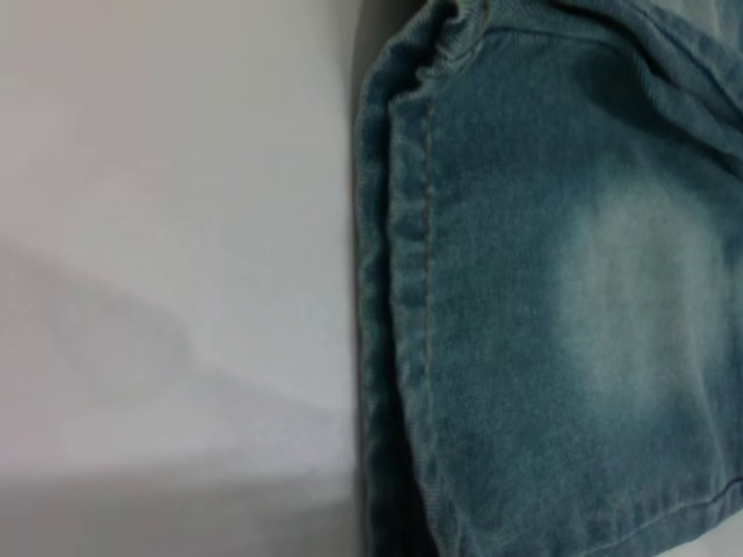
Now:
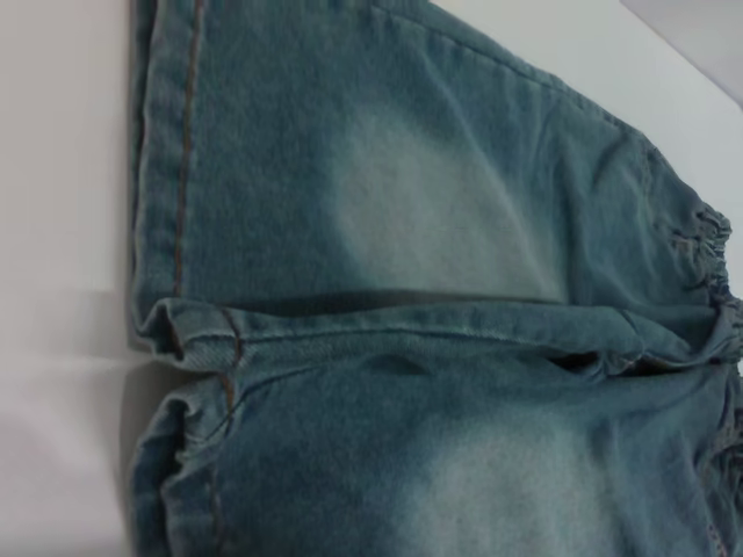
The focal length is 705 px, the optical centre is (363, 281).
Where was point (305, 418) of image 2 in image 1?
[510, 99]
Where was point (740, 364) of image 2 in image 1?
out of view
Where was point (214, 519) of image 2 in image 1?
[425, 157]
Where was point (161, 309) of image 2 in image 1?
out of view
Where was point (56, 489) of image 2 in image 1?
[298, 70]
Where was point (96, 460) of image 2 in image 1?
[333, 59]
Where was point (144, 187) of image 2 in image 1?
out of view
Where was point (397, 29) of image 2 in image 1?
out of view
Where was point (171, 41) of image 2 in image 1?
out of view
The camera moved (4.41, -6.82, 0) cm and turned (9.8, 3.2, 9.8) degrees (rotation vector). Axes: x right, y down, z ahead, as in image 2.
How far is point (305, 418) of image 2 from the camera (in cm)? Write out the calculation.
Match in image 1: (510, 99)
Lens distortion: small
Corrected for the turn = (510, 99) rotated by (-9.8, -3.2, -9.8) degrees = (444, 206)
Disparity in y = 206 - 418 = -212 px
Pixels from centre = 206 - 281 = -75 px
Depth = (focal length * move down - pixels from centre * move ahead) / disparity = (705 * (-6.82) - (-75) * 0) / (-212) = (-4808.1 - 0) / (-212) = -4808.1 / (-212) = 22.7 cm
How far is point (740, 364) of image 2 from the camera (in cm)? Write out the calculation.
Match in image 1: out of view, so can't triangulate
Depth: about 54.6 cm
